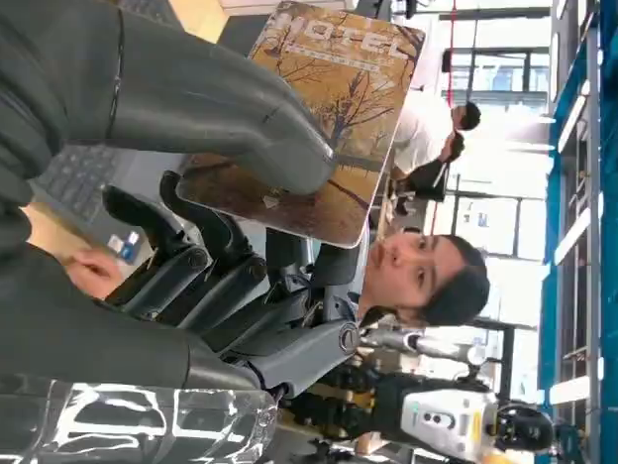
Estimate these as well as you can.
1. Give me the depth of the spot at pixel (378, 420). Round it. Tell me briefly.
About 1.9 metres.
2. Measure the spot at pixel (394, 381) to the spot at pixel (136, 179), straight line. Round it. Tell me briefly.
Approximately 1.7 metres.
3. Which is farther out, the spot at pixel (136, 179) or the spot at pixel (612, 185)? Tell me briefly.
The spot at pixel (612, 185) is farther.
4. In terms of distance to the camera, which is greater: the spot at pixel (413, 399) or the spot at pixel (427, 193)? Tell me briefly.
The more distant is the spot at pixel (427, 193).
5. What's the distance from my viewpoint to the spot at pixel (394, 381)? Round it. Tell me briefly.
Approximately 1.9 metres.
